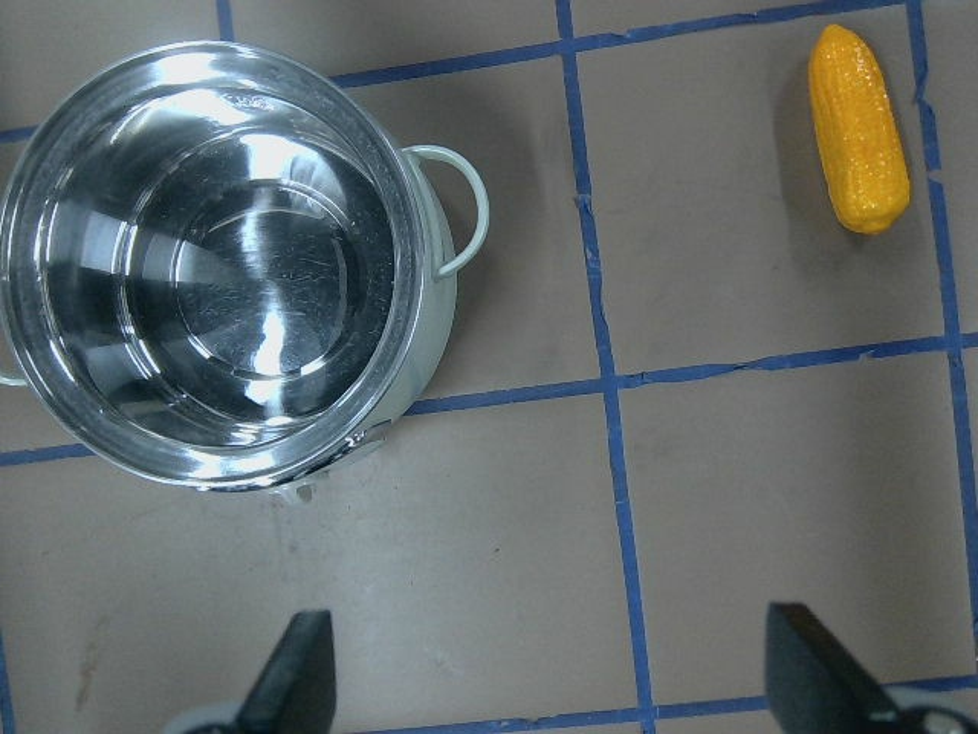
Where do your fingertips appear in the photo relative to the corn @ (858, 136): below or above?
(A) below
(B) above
(A)
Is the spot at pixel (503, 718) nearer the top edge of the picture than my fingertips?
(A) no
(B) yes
(A)
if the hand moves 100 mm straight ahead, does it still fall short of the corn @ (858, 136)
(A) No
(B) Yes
(B)
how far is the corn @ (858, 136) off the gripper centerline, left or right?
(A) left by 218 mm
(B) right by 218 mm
(B)
